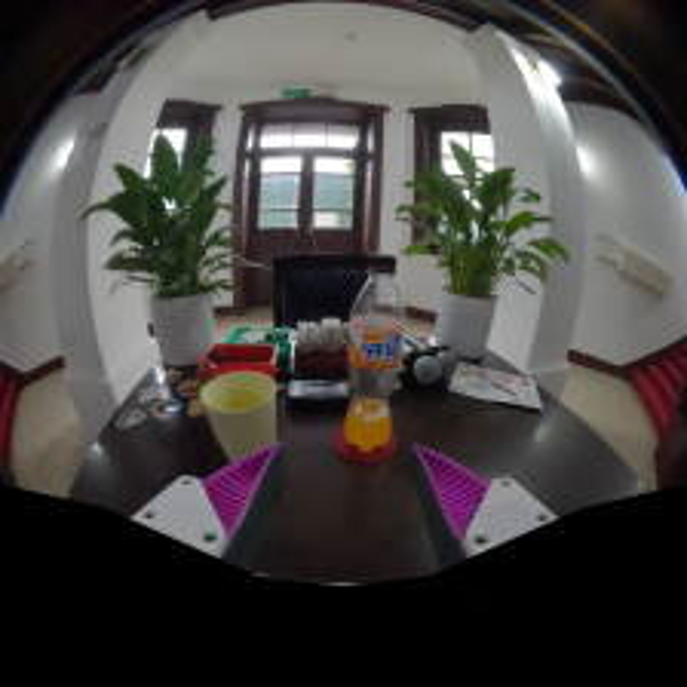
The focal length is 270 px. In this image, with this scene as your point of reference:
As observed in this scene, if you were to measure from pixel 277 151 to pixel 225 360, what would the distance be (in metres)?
3.65

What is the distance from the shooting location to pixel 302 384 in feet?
1.52

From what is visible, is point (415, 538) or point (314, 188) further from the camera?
point (314, 188)

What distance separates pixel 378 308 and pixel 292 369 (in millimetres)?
321

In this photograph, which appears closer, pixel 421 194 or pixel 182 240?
pixel 182 240

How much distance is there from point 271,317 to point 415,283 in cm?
190.7

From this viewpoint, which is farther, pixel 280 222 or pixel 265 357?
pixel 280 222

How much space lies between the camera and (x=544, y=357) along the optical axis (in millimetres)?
1141

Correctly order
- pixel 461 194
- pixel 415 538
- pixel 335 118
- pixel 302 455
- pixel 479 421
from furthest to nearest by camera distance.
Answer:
pixel 335 118, pixel 461 194, pixel 479 421, pixel 302 455, pixel 415 538

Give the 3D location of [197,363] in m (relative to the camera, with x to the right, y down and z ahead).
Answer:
(-0.334, 0.049, 0.542)

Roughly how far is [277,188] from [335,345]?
3.42 m

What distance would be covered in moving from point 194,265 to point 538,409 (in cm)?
75.7

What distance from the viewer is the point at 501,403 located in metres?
0.45

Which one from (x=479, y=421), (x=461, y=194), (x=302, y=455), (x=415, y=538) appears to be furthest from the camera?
(x=461, y=194)

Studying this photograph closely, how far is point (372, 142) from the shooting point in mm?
2734

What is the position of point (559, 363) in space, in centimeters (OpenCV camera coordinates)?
(125.5, 12.6, 118.2)

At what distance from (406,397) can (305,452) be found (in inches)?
8.71

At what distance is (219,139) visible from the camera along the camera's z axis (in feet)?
8.04

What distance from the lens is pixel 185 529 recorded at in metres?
0.06

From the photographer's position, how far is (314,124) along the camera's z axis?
280.2cm

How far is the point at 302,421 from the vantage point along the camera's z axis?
1.305 ft

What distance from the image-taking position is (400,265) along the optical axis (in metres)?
3.41

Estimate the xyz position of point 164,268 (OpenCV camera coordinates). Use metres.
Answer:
(-0.363, -0.148, 0.432)
